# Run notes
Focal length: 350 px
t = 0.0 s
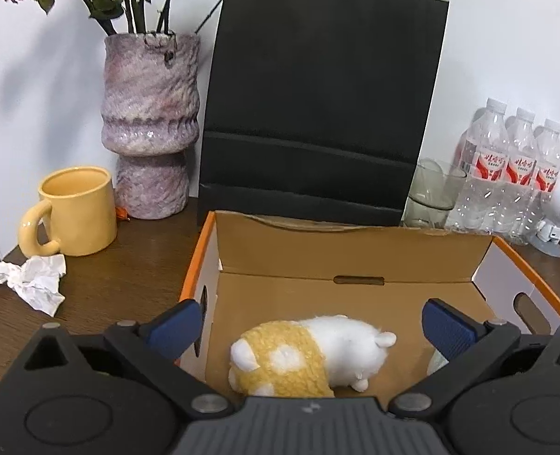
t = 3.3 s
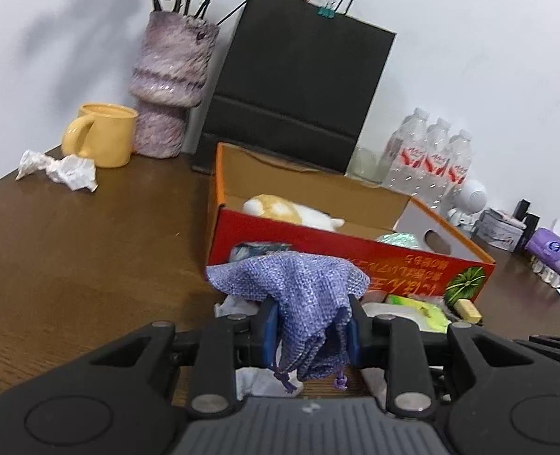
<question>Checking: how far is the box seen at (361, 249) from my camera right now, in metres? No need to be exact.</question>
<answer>0.31 metres</answer>
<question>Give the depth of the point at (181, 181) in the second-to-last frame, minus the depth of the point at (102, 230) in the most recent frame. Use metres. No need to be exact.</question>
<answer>0.15 metres</answer>
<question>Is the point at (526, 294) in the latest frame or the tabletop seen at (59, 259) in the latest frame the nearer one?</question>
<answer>the tabletop seen at (59, 259) in the latest frame</answer>
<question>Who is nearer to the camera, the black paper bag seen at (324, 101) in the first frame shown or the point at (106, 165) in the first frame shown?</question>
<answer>the black paper bag seen at (324, 101) in the first frame shown</answer>
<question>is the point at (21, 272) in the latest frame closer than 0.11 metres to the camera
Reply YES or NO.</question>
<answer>NO</answer>
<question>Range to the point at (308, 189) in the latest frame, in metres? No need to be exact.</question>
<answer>0.52 metres</answer>
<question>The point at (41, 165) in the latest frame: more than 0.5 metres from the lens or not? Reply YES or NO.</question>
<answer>NO</answer>
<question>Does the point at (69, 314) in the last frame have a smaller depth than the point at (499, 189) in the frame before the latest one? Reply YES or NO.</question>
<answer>YES</answer>
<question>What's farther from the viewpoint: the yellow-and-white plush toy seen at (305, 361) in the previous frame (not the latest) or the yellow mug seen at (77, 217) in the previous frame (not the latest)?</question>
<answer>the yellow mug</answer>
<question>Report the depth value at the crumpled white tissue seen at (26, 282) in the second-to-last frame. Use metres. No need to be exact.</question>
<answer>0.28 metres</answer>
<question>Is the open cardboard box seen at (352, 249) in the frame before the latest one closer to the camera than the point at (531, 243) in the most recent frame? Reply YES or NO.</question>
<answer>YES</answer>
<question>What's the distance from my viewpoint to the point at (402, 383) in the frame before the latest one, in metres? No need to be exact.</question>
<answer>0.26 metres</answer>
